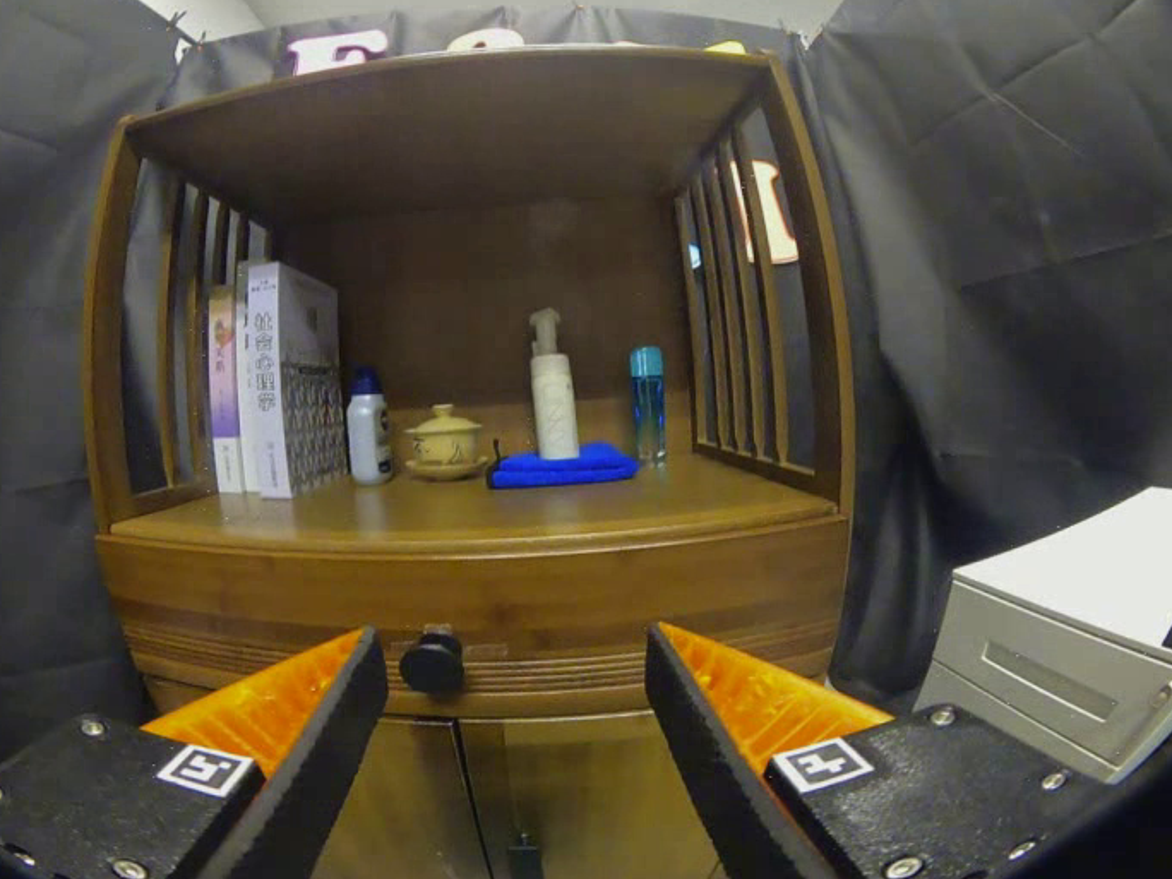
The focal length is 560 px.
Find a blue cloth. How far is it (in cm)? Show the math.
Location: (598, 466)
Edges: (491, 472), (633, 459)
Apparent size = √((633 − 491)² + (472 − 459)²) = 143 px
True size ≈ 13.1 cm
Distance from the camera = focal length × true size ÷ apparent size = 560 × 13.1 ÷ 143 = 51.3 cm
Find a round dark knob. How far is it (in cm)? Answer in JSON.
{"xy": [430, 663], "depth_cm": 29.8}
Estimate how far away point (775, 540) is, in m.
0.32
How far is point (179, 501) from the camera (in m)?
0.44
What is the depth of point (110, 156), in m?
0.33
